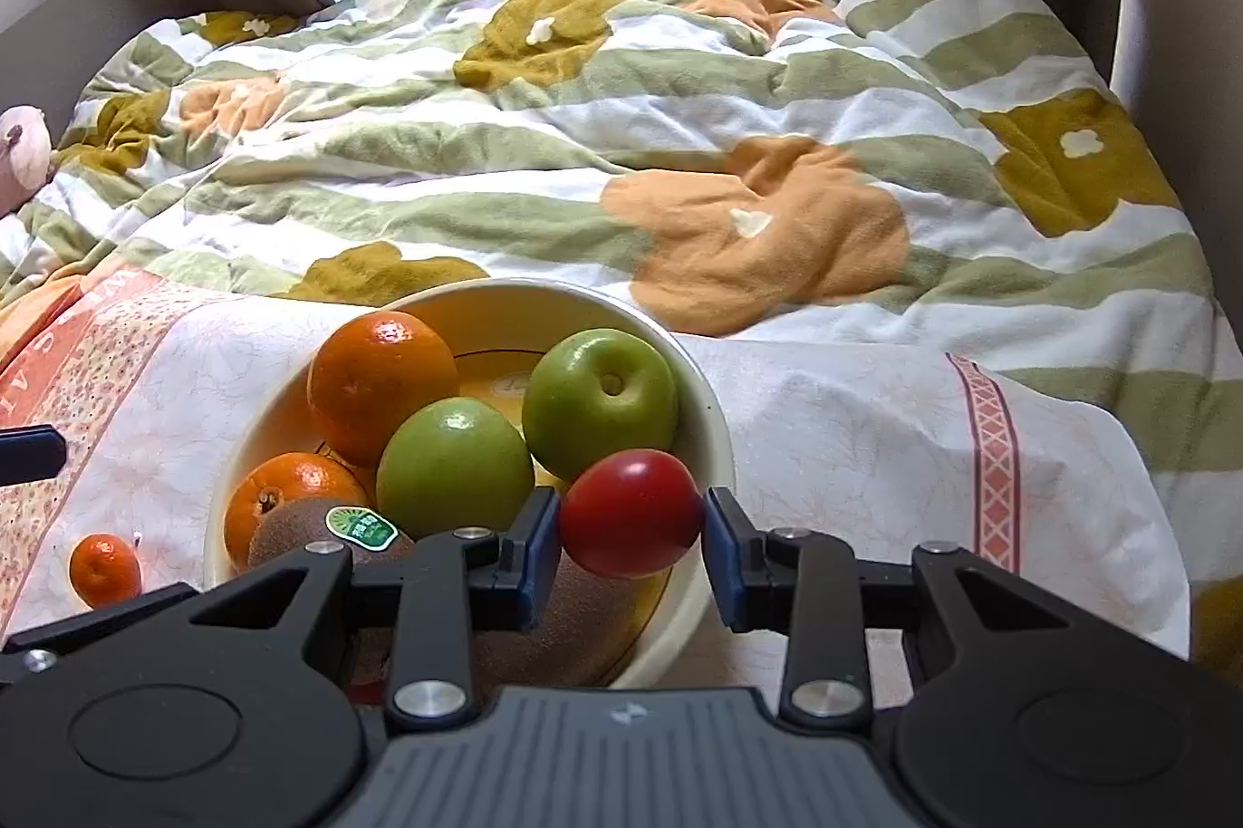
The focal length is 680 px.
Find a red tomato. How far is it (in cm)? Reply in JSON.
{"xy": [631, 512], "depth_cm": 13.0}
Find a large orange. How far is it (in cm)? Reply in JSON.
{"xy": [381, 371], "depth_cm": 23.5}
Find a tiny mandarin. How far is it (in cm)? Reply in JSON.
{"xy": [105, 571], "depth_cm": 22.5}
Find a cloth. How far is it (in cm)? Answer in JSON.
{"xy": [843, 439], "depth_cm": 24.7}
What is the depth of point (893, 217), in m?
0.555
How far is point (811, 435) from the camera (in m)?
0.252
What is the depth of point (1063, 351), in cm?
42.1
